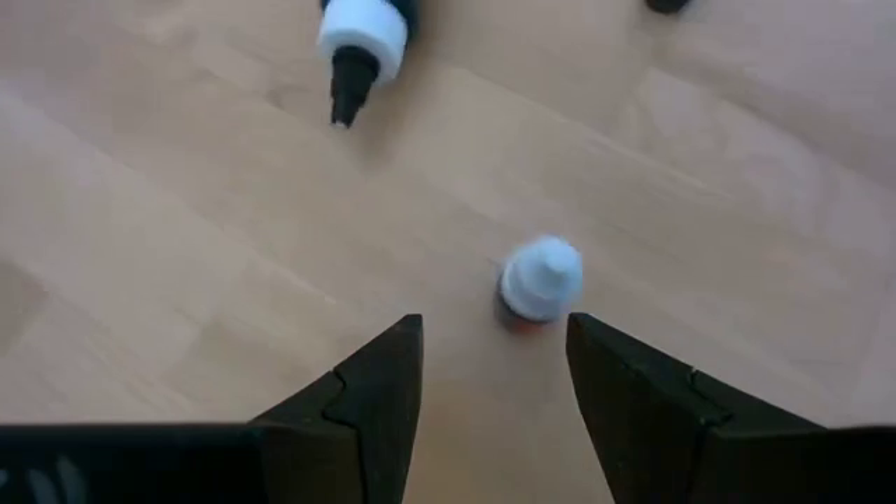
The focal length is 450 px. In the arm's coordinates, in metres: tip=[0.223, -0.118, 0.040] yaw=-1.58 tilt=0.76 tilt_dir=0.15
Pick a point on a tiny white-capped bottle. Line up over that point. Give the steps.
Tiny white-capped bottle: pixel (541, 280)
Where the gripper would land: (500, 351)
Error right in the image ≈ 0.013 m
Error up in the image ≈ 0.015 m
Image right, in the arm's axes = (cos(yaw), sin(yaw)) = (cos(-1.58), sin(-1.58)) = (-0.009, -1.000)
Image up, in the arm's axes = (-sin(yaw), cos(yaw)) = (1.000, -0.009)
Move = error right * image right + error up * image up = 0.013 * (-0.009, -1.000) + 0.015 * (1.000, -0.009) = (0.015, -0.013) m
Goal = tip + move = (0.223, -0.118) + (0.015, -0.013) = (0.238, -0.131) m
Distance to move = sqrt(0.015^2 + (-0.013)^2) = 0.01985 m
Lined up before moving (within 0.02 m)? 0.01985 < 0.02, so yes
